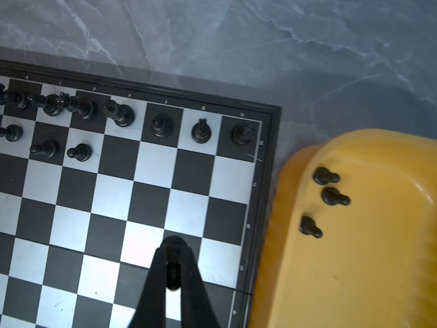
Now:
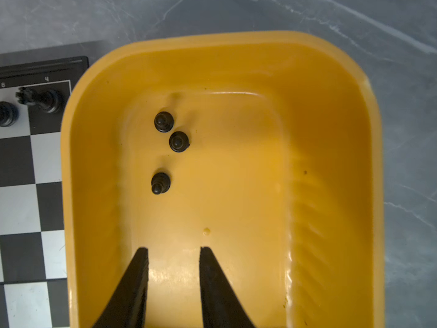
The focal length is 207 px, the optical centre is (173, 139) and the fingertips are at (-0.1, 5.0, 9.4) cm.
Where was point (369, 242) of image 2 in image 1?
out of view
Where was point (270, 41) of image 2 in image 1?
out of view
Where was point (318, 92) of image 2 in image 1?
out of view
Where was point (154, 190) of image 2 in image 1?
[311, 231]
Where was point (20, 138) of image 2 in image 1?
[206, 155]
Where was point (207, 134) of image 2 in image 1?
[355, 196]
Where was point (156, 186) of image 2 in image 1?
[313, 229]
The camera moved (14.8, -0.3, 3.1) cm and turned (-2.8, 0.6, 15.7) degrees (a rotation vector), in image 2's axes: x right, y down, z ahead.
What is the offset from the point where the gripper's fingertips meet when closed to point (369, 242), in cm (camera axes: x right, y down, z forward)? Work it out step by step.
Match in image 1: out of view, so can't triangulate
Depth by eye ≈ 10.4 cm
Right of the camera ≈ 9.9 cm
Down from the camera ≈ 4.8 cm
Offset = (right, down, depth) - fingertips = (9.9, 4.8, 10.4) - (-0.1, 5.0, 9.4) = (10.0, -0.2, 1.0) cm
Would closing now pinch that exact spot? no
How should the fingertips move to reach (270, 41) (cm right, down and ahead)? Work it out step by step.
Match in image 1: out of view, so can't triangulate
Depth by eye ≈ 10.2 cm
Right of the camera ≈ 4.8 cm
Down from the camera ≈ -4.6 cm
Offset = (right, down, depth) - fingertips = (4.8, -4.6, 10.2) - (-0.1, 5.0, 9.4) = (4.9, -9.6, 0.8) cm
Would closing now pinch that exact spot? no
